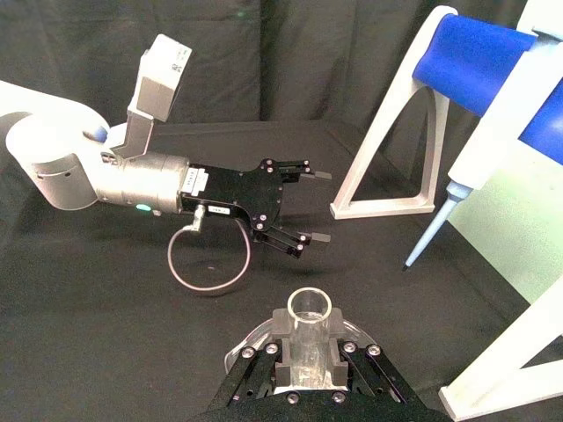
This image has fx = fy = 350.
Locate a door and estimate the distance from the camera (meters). I can't see the door here.
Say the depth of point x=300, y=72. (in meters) About 0.727m.
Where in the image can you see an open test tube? x=310, y=308
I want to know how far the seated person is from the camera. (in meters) I don't see a seated person.
